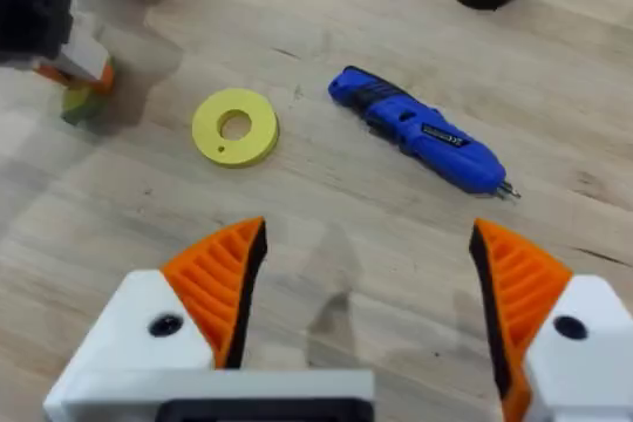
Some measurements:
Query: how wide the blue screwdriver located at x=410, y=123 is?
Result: A grasp on the blue screwdriver located at x=410, y=123 requires a jaw opening of about 4.9cm.
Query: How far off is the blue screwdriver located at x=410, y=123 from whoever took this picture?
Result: The camera sees the blue screwdriver located at x=410, y=123 at a depth of 42.7cm.
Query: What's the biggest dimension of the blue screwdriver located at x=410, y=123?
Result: In real life, the blue screwdriver located at x=410, y=123 is about 21.3cm long.
